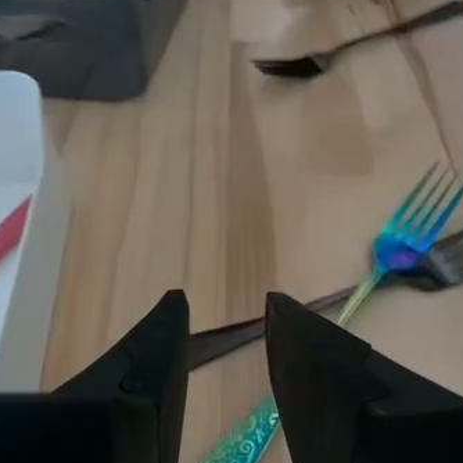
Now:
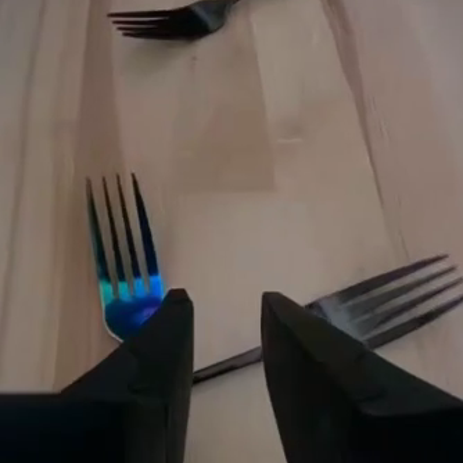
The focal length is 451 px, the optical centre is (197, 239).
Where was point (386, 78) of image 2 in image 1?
[457, 101]
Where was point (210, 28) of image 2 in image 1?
[321, 69]
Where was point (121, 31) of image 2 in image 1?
[260, 71]
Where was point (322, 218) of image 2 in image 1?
[412, 193]
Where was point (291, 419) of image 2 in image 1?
on the gripper
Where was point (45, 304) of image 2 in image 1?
[215, 242]
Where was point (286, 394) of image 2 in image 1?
on the gripper
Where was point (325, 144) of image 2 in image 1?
[411, 145]
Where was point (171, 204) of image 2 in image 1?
[299, 183]
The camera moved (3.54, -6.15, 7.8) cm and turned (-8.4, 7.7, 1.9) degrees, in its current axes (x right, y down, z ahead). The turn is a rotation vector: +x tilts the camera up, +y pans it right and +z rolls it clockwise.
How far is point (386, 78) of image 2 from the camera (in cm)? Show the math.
Same point in image 1: (457, 101)
Lens distortion: small
Without the rotation = (457, 101) rotated by (8.4, -7.7, -1.9) degrees = (388, 29)
Disparity in y = 29 − 78 = -49 px
Pixels from centre = 29 − 239 = -210 px
Depth = (focal length × move down − pixels from centre × move ahead) ÷ disparity = (451 × (-6.15) − (-210) × 7.8) ÷ (-49) = (-2773.65 − (-1638)) ÷ (-49) = -1135.65 ÷ (-49) = 23.2 cm
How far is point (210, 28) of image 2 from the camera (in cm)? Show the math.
Same point in image 1: (321, 69)
Lens distortion: small
Without the rotation = (321, 69) rotated by (8.4, -7.7, -1.9) degrees = (257, -9)
Disparity in x = 257 − 210 = 47 px
Pixels from centre = 257 − 197 = 60 px
Depth = (focal length × move right − pixels from centre × move ahead) ÷ disparity = (451 × 3.54 − 60 × 7.8) ÷ 47 = (1596.54 − 468) ÷ 47 = 1128.54 ÷ 47 = 24.0 cm
